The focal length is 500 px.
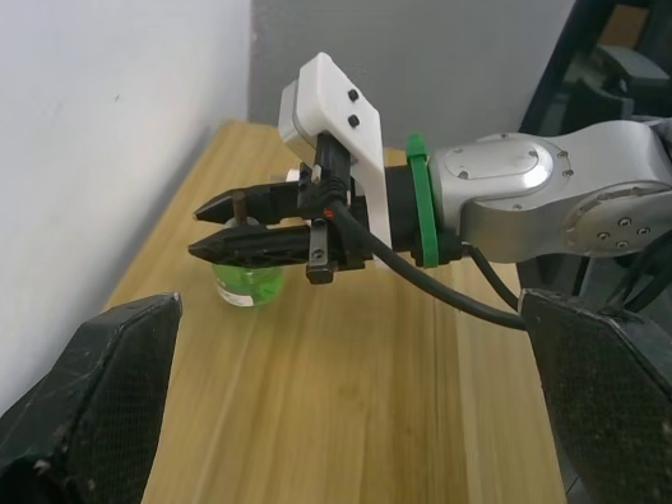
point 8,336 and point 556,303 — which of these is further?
point 8,336

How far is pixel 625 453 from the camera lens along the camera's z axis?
72 mm

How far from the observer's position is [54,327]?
314 mm

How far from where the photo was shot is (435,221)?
0.847 feet

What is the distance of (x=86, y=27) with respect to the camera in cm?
29.5

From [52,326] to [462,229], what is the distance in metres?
0.260

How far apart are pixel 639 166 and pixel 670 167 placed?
17 millimetres

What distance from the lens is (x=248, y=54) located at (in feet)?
2.050

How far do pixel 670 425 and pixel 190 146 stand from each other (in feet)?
1.591

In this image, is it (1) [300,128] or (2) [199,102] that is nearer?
(1) [300,128]

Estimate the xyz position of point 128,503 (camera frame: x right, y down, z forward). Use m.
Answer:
(-0.031, 0.037, 0.071)

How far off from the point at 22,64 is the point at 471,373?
0.310 meters

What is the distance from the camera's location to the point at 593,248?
0.853ft

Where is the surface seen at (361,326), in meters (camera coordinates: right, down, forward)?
(0.017, 0.050, 0.340)

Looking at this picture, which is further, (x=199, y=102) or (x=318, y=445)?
(x=199, y=102)

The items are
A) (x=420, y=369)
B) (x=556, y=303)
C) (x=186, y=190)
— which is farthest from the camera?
(x=186, y=190)

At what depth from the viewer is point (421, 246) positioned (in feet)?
0.846

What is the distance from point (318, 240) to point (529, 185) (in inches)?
4.18

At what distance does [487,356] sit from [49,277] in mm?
286

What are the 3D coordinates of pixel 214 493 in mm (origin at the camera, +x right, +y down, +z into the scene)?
(-61, 120, 243)

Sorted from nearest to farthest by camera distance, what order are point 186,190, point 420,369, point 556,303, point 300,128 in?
point 556,303, point 300,128, point 420,369, point 186,190

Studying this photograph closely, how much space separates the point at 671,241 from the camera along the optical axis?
0.252 metres

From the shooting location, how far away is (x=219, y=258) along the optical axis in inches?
11.31
